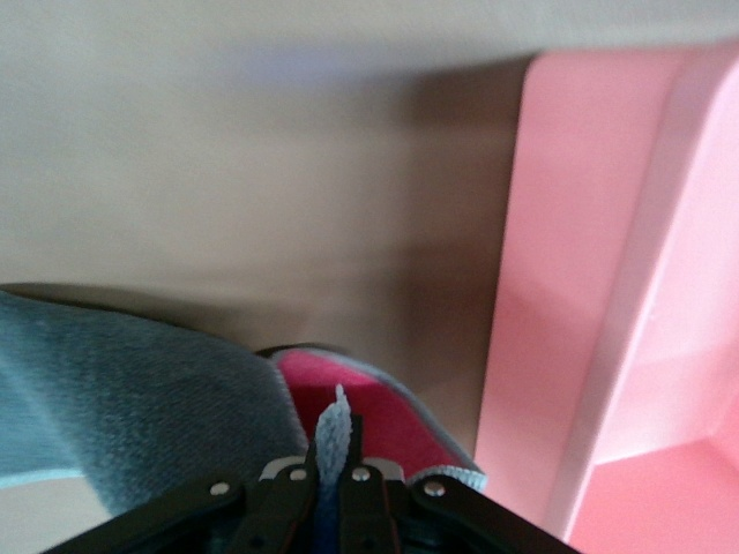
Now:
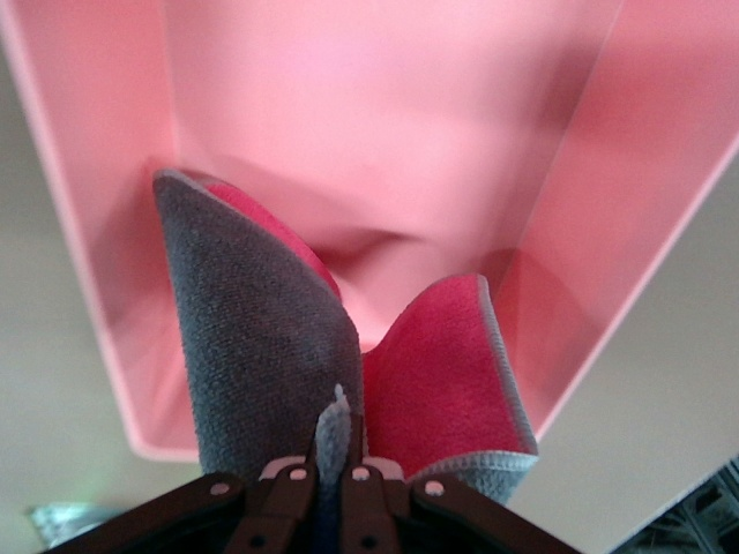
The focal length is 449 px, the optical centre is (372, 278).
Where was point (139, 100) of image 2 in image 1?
[523, 335]
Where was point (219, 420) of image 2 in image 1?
moved
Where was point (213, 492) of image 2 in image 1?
on the gripper
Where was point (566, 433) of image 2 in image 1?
out of view
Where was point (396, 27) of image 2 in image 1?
[694, 207]
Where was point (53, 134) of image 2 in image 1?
[596, 421]
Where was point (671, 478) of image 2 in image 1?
out of view
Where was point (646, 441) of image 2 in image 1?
out of view
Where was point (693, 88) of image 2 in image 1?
out of view
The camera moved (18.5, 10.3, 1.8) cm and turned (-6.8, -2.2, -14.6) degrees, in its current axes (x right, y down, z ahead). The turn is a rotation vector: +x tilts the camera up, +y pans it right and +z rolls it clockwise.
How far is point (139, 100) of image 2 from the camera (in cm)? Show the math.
Same point in image 1: (523, 335)
Lens distortion: small
With the camera's turn undone = (523, 335) rotated by (6.8, 2.2, 14.6) degrees = (528, 321)
Shift in x = 528 - 139 = 389 px
Pixels from centre = 528 - 372 = 156 px
Depth = (focal length × move right - pixels from centre × move ahead) / shift = (449 × 18.5 - 156 × 1.8) / 389 = (8306.5 - 280.8) / 389 = 8025.7 / 389 = 20.6 cm
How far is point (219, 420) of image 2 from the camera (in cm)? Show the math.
Same point in image 1: it moved, so can't triangulate
Estimated depth ≈ 16.2 cm
